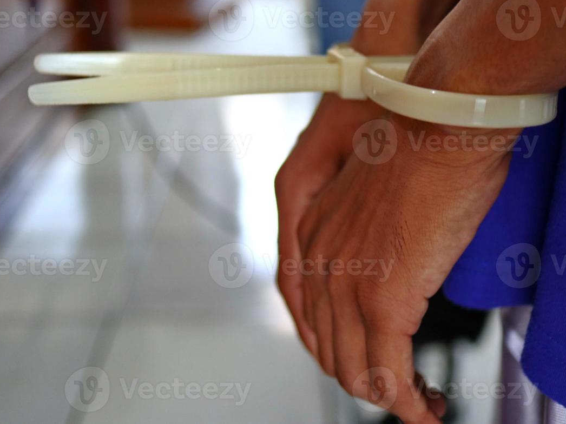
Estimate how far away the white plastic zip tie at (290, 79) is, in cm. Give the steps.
Endpoints: (34, 69), (556, 96)
True size ≈ 28.4 cm
Size in the image = √((556 - 34)² + (96 - 69)²) = 523 px
Focal length ≈ 660 px
Depth = focal length × true size / size in the image = 660 × 28.4 / 523 = 35.8 cm
